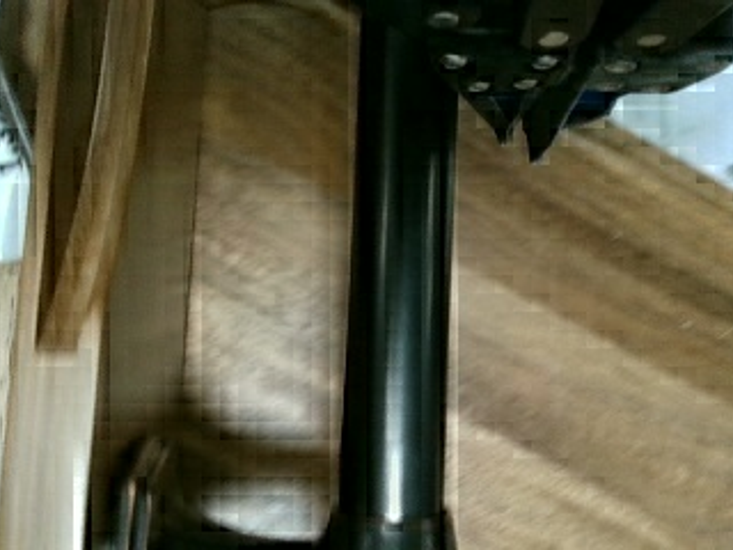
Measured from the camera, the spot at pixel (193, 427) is 7.8 inches away.
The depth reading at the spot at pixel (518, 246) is 8.5 inches.
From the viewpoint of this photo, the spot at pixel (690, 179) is 8.8 inches away.
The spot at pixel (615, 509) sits 8.3 inches from the camera.
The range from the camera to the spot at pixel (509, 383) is 8.3 inches.
